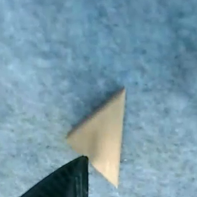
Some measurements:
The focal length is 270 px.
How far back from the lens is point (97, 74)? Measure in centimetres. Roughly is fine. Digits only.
11
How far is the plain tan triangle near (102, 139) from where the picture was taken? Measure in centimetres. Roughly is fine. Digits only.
12
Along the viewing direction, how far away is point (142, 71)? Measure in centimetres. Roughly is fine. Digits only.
11
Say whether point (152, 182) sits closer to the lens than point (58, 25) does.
No
